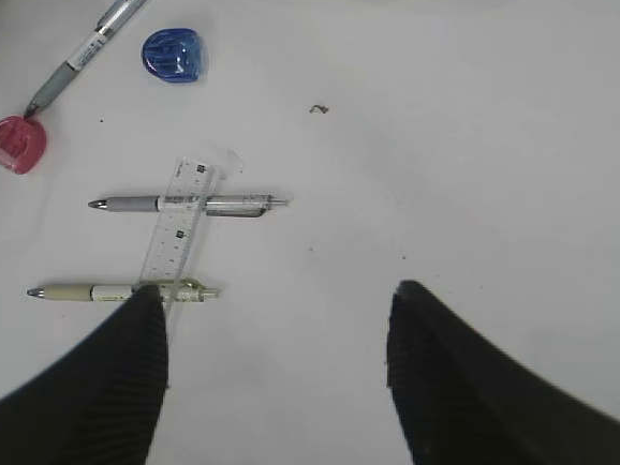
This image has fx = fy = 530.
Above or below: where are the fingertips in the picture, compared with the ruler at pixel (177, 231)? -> The fingertips appear below the ruler at pixel (177, 231) in the picture.
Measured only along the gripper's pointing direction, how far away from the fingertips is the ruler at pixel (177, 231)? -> 0.237 m or so.
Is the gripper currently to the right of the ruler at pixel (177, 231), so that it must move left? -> yes
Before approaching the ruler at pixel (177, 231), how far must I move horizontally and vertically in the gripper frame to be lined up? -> Move the gripper 0.066 m to the left and 0.115 m down.
